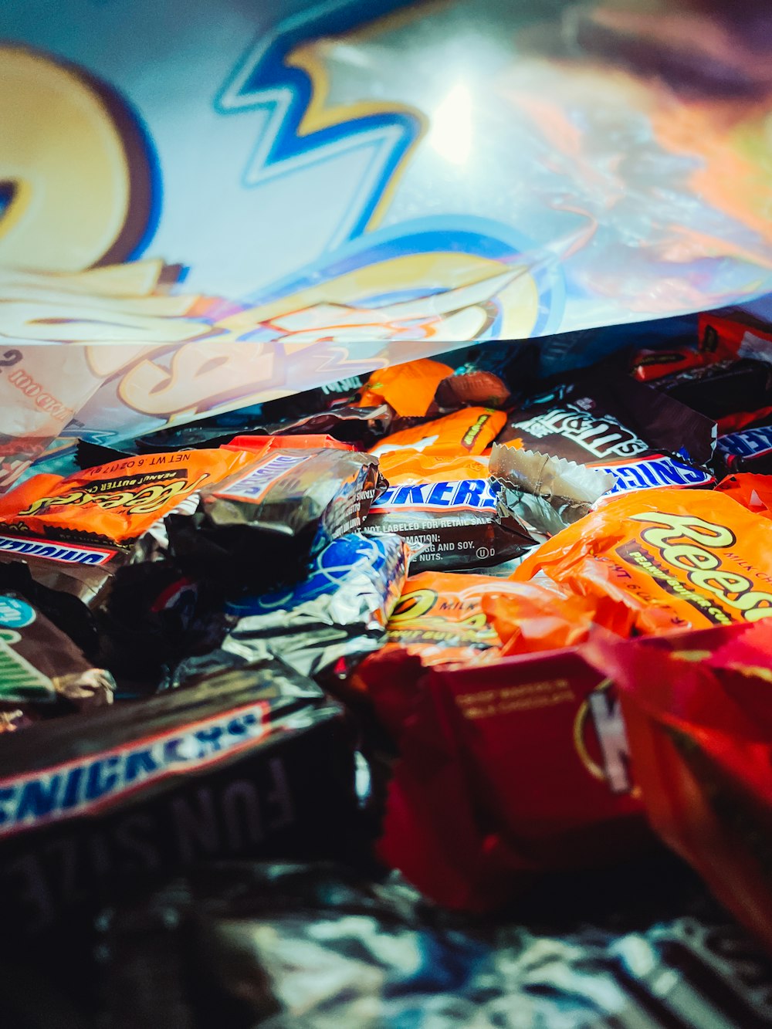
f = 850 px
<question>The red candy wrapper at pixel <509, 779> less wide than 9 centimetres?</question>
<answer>Yep.</answer>
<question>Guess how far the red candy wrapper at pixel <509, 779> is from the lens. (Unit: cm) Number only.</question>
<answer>14.4</answer>
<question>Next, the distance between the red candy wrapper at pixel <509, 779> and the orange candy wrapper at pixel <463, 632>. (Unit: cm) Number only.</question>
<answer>6.1</answer>
